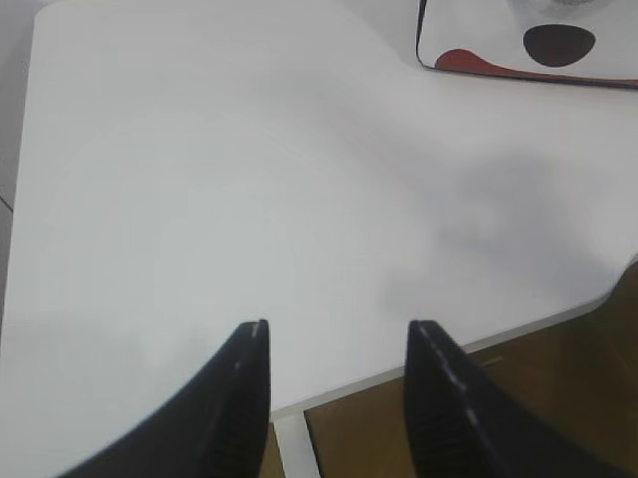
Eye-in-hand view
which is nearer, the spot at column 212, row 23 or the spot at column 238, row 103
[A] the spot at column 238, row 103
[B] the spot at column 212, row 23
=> [A]
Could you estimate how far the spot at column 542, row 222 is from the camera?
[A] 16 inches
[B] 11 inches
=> [A]
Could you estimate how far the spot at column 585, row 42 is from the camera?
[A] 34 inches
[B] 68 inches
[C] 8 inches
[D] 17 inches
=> [D]
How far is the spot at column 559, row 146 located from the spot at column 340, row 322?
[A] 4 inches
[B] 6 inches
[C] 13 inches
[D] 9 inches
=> [D]
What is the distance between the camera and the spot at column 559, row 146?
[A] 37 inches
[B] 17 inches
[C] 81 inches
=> [B]
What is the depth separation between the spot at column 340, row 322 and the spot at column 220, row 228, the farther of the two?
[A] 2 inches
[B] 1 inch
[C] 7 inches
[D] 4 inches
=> [A]
